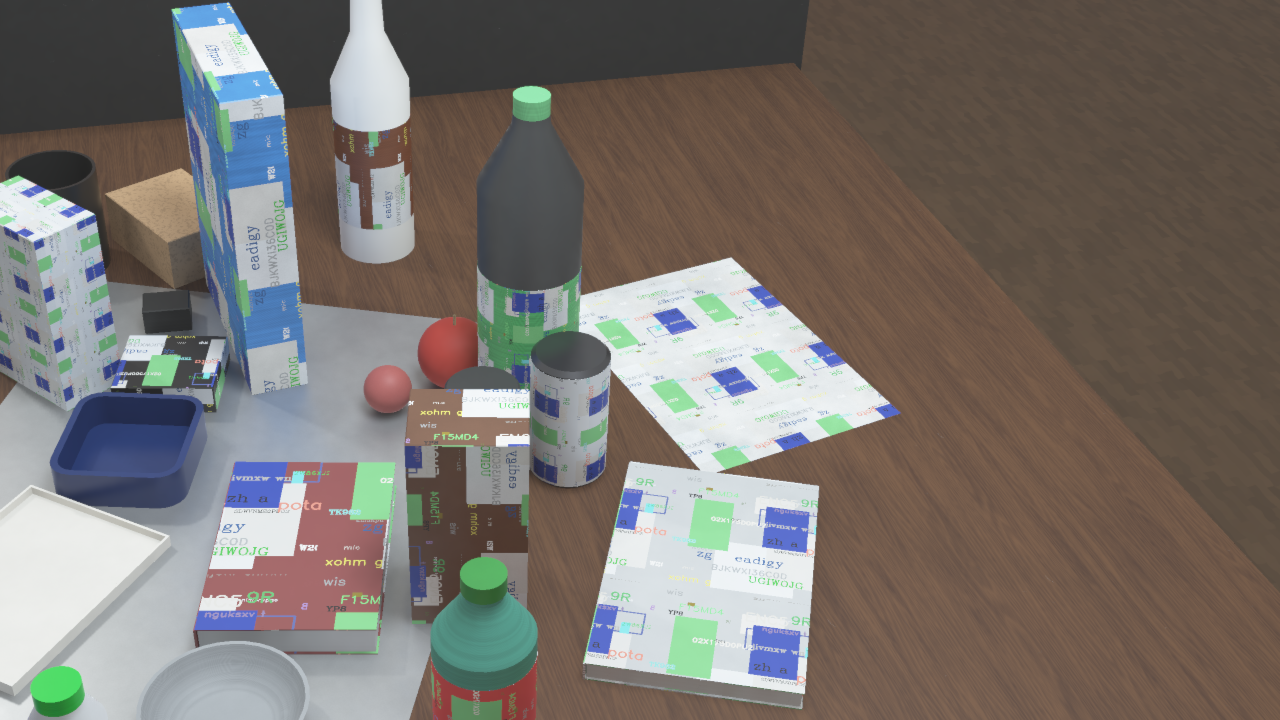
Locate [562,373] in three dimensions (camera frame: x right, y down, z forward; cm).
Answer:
(-6.2, 1.1, 125.1)

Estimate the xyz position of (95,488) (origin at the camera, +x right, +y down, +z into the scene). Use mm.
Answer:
(-440, 104, 1260)

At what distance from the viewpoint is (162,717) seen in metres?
1.080

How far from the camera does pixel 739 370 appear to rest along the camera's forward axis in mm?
1475

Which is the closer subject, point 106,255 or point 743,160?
point 106,255

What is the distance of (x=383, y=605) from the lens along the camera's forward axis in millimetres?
1196

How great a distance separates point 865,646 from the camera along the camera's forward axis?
1.189 m

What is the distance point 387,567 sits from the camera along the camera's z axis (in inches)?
48.40

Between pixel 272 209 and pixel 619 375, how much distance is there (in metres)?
0.355

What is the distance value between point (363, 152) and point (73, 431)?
1.303 feet

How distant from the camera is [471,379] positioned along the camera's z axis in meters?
1.259

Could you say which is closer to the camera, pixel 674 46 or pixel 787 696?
pixel 787 696

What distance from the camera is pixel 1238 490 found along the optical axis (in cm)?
235.1

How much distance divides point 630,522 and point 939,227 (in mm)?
629

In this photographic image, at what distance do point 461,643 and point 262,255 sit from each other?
481 mm

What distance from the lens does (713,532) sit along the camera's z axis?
126.0 centimetres

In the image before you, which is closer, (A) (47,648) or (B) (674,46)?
(A) (47,648)
